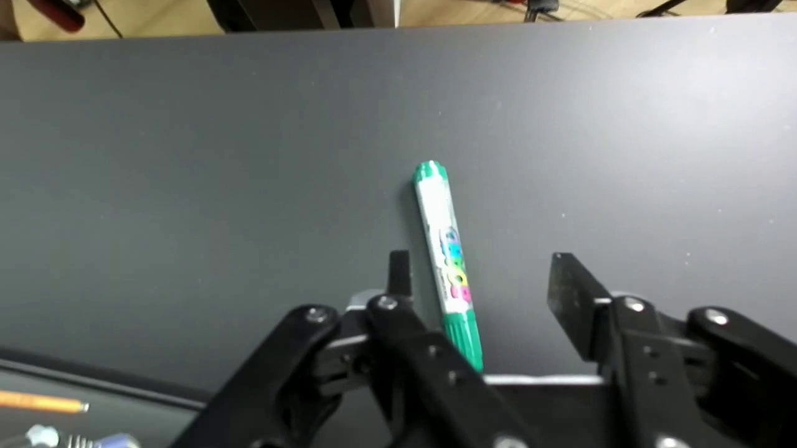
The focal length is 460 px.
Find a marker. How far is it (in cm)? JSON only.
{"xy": [449, 265], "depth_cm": 25.2}
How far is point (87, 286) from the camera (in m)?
0.287
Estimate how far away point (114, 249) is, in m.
0.290
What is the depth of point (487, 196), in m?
0.271
